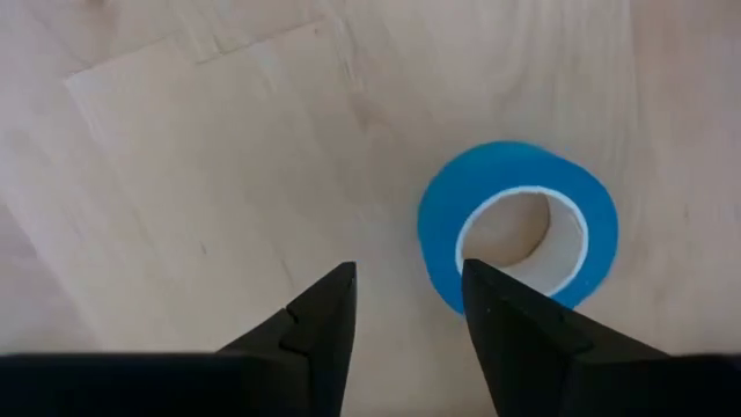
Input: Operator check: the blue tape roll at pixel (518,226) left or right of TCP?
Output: right
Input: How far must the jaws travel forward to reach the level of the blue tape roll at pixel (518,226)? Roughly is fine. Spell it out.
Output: thirty-six millimetres
